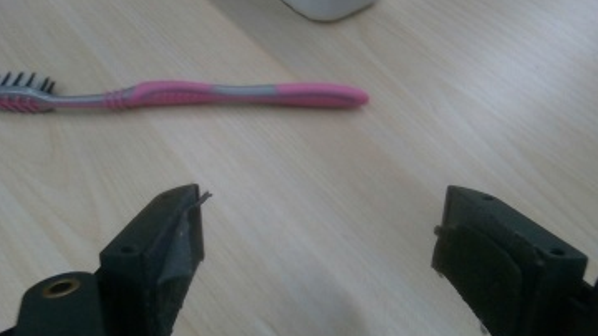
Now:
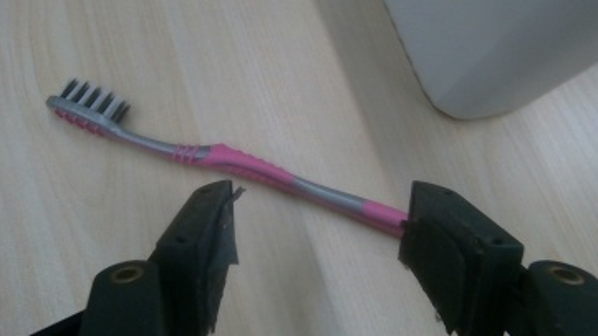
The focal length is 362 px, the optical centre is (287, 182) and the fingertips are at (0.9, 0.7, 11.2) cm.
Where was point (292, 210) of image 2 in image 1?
[221, 116]
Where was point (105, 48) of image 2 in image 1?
[18, 52]
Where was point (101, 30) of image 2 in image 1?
[10, 41]
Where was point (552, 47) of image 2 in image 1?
out of view
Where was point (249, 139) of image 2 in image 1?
[166, 78]
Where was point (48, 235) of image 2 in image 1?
[10, 198]
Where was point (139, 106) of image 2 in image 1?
[64, 83]
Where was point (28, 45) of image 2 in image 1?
out of view
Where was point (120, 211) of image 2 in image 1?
[71, 160]
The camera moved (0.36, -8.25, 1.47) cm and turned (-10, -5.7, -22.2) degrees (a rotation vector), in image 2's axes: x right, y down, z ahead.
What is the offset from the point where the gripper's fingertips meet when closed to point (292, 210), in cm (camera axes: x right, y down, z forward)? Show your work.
Same point in image 1: (221, 116)
Lens distortion: small
Without the rotation = (221, 116) rotated by (10, 5.7, 22.2) degrees = (298, 36)
Disparity in y = 36 - 210 = -174 px
Pixels from centre = 36 - 182 = -146 px
Depth = (focal length * move down - pixels from centre * move ahead) / disparity = (362 * (-8.25) - (-146) * 1.47) / (-174) = (-2986.5 - (-214.62)) / (-174) = -2771.88 / (-174) = 15.9 cm
Right of the camera = (x - centre x) * depth / focal length = (292 - 287) * 15.9 / 362 = 0.2 cm
Down from the camera = (y - centre y) * depth / focal length = (210 - 182) * 15.9 / 362 = 1.2 cm
From the fingertips = (right, down, depth) - fingertips = (0.2, 1.2, 15.9) - (0.9, 0.7, 11.2) = (-0.7, 0.5, 4.7) cm
Would closing now pinch that exact spot? no
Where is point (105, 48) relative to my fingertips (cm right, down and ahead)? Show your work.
Same point in image 1: (18, 52)
Lens distortion: small
Without the rotation = (18, 52) rotated by (10, 5.7, 22.2) degrees = (127, -106)
Disparity in y = -106 - 48 = -154 px
Pixels from centre = -106 - 182 = -288 px
Depth = (focal length * move down - pixels from centre * move ahead) / disparity = (362 * (-8.25) - (-288) * 1.47) / (-154) = (-2986.5 - (-423.36)) / (-154) = -2563.14 / (-154) = 16.6 cm
Right of the camera = (x - centre x) * depth / focal length = (105 - 287) * 16.6 / 362 = -8.3 cm
Down from the camera = (y - centre y) * depth / focal length = (48 - 182) * 16.6 / 362 = -6.1 cm
From the fingertips = (right, down, depth) - fingertips = (-8.3, -6.1, 16.6) - (0.9, 0.7, 11.2) = (-9.2, -6.8, 5.4) cm
Would closing now pinch that exact spot? no
